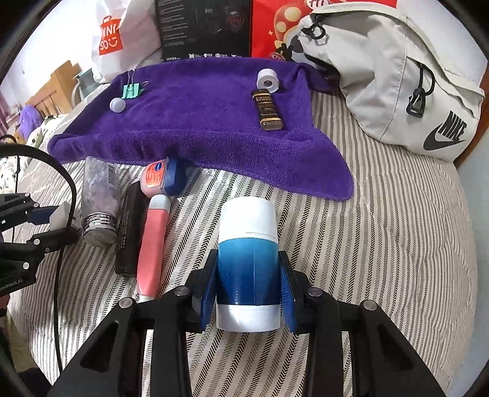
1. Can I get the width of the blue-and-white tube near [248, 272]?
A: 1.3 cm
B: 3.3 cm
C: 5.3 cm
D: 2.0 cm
B
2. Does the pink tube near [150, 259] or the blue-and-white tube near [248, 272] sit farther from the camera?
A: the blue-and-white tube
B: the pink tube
B
